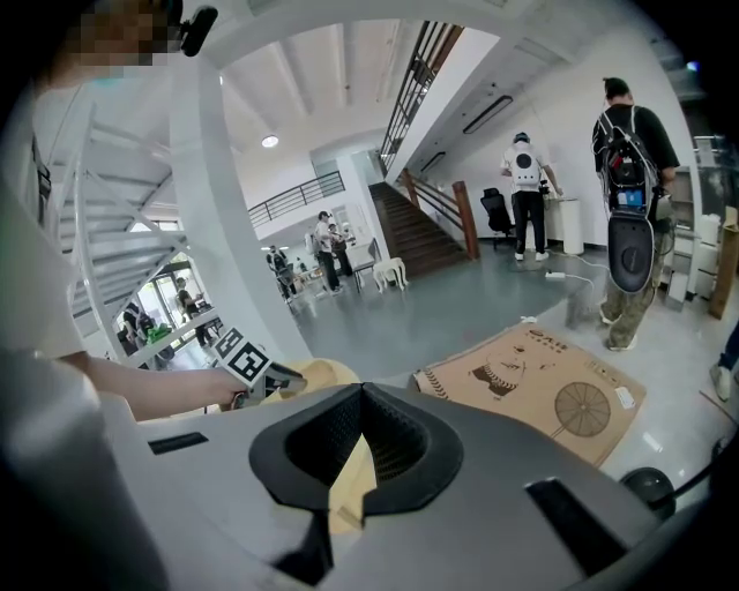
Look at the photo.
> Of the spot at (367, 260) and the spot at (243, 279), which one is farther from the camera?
the spot at (367, 260)
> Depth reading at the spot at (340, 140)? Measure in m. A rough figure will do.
4.6 m
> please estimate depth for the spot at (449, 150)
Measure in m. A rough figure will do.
3.1 m
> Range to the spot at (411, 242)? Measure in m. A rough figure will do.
3.1 m
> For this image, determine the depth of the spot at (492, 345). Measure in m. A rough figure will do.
0.9 m
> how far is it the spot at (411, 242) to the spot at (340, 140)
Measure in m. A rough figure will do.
4.7 m
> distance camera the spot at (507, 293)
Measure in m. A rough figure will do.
1.4 m
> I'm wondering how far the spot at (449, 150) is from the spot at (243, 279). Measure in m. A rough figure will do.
4.8 m
